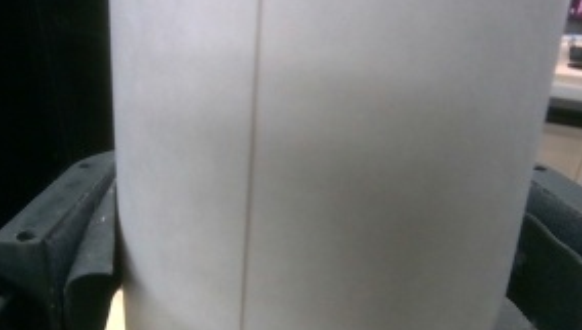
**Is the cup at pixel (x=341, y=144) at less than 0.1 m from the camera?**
yes

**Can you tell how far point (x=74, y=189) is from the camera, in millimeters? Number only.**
78

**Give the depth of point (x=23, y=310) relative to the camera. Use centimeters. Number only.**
6.5

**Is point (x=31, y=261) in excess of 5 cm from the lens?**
yes

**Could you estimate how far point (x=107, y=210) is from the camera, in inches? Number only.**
3.1

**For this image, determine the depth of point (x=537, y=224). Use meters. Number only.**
0.081

